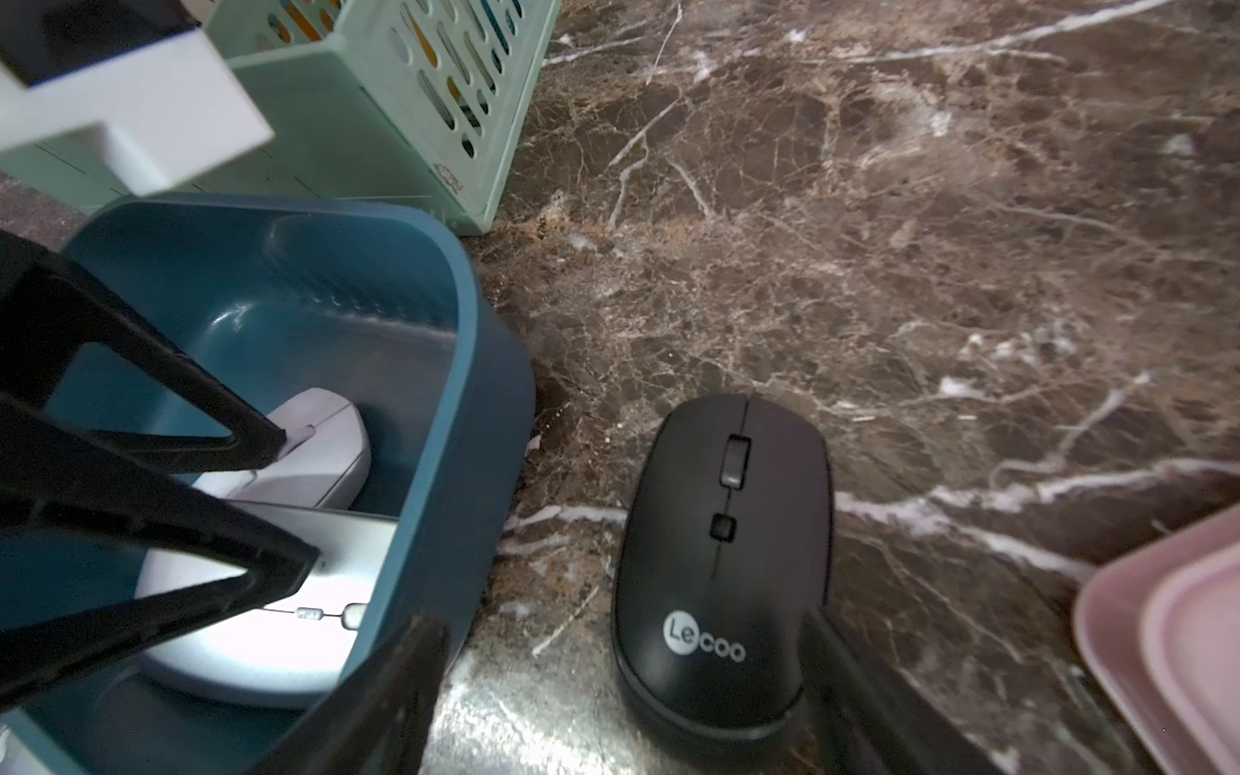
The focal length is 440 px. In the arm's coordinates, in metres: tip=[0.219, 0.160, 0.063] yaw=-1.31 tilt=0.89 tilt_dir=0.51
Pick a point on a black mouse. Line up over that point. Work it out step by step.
Black mouse: pixel (725, 553)
Where the gripper would land: (643, 627)
Gap right in the image ≈ 0.023 m
Gap up in the image ≈ 0.018 m
Image right, in the arm's axes = (cos(yaw), sin(yaw)) = (cos(-1.31), sin(-1.31)) = (0.258, -0.966)
Image up, in the arm's axes = (-sin(yaw), cos(yaw)) = (0.966, 0.258)
Move = gap right × image right + gap up × image up = 0.023 × (0.258, -0.966) + 0.018 × (0.966, 0.258) = (0.023, -0.018) m
Goal = tip + move = (0.219, 0.160) + (0.023, -0.018) = (0.242, 0.142) m
Length of the move = √(0.023² + (-0.018)²) = 0.029 m
Lined up already (within 0.02 m)? 0.029 ≥ 0.02, so no
